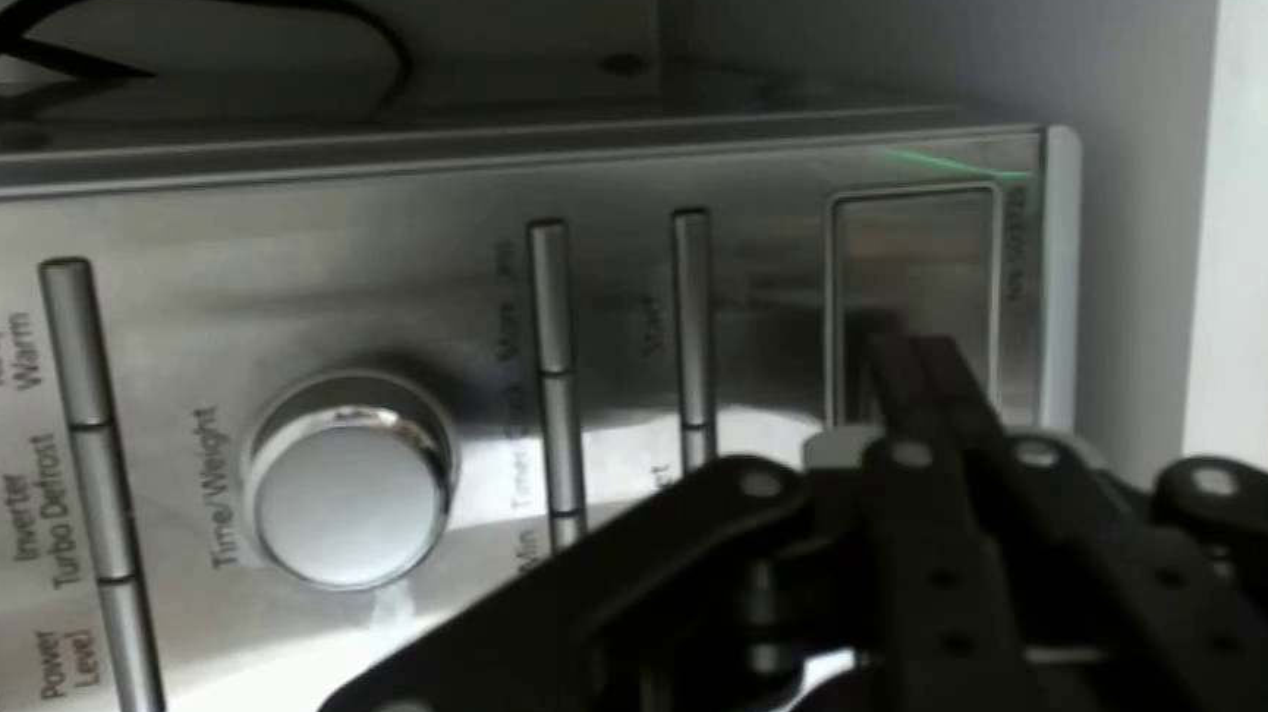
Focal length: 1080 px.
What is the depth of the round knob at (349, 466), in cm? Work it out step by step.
Actual size ~ 2.9 cm
Endpoints: (349, 371), (349, 588)
Apparent size = 588 - 371 = 217 px
Distance = focal length * actual size / apparent size = 1080 * 2.9 / 217 = 14.4 cm
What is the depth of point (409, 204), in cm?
14.8
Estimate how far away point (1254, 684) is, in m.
0.080
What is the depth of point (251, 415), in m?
0.149
